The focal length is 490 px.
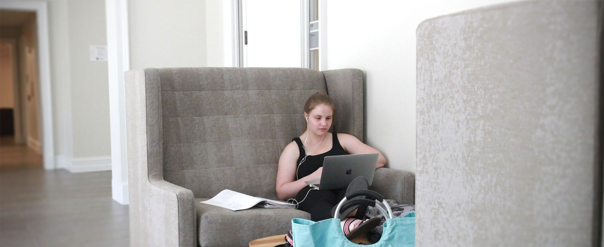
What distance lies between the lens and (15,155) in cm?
732

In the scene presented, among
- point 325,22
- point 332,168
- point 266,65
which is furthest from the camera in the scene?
point 266,65

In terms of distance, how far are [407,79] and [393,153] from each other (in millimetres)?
393

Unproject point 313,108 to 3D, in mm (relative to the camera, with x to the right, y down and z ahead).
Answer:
(57, -73, 2350)

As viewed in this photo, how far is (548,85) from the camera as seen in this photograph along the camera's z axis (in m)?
0.81

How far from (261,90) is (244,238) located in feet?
2.83

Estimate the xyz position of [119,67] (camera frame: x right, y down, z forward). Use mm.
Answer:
(-1537, -469, 4094)

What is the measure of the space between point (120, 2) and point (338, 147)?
8.70 feet

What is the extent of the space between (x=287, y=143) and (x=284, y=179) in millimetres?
285

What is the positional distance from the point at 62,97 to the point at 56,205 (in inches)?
98.1

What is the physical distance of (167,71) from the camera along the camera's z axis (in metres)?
2.29

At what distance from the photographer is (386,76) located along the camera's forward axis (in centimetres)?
247

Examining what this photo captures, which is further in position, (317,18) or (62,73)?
(62,73)

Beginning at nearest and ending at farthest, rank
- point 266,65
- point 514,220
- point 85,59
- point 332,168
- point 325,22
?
point 514,220 → point 332,168 → point 325,22 → point 266,65 → point 85,59

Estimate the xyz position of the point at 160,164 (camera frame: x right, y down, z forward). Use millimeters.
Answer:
(-626, 180, 2150)

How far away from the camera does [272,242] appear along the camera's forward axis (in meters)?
1.67

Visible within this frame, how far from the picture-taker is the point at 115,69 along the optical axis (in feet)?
13.5

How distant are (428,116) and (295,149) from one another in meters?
1.39

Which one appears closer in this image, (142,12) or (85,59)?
(142,12)

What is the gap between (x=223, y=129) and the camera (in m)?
2.40

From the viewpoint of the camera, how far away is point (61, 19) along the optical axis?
5879 millimetres

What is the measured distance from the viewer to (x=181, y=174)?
2285 millimetres

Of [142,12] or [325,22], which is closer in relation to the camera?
[325,22]
